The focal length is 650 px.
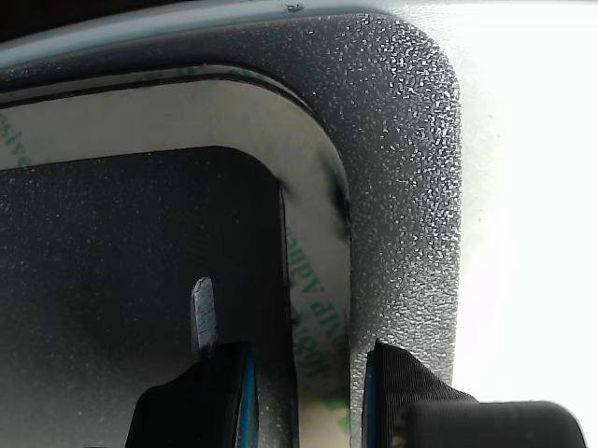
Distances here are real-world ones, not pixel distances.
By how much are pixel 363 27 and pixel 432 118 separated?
22mm

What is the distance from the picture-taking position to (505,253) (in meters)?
0.131

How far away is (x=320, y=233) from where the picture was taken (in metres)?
0.112

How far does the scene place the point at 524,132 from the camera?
0.394 feet

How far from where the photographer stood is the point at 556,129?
0.120 m

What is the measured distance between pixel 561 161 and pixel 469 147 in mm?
21

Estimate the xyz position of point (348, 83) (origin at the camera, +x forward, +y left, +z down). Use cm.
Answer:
(11.2, -0.7, -2.8)

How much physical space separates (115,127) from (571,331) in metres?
0.112

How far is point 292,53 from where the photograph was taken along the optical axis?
0.109 metres

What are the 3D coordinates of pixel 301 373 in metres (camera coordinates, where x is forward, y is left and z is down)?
(0.124, 0.002, 0.026)

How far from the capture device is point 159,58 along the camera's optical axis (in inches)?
4.18

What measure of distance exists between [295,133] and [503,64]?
4.4cm

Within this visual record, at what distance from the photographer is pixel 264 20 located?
0.352 ft

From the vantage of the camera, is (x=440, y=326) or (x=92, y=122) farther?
(x=440, y=326)

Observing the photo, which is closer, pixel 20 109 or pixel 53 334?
pixel 20 109

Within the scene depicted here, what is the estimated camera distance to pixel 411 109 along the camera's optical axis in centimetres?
11.5

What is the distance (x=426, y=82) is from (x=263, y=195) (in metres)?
0.037

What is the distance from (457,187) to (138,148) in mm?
61

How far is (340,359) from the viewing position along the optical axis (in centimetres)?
12.4

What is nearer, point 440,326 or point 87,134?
point 87,134

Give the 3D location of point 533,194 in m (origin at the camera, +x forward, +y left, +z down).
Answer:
(0.126, -0.046, -0.009)
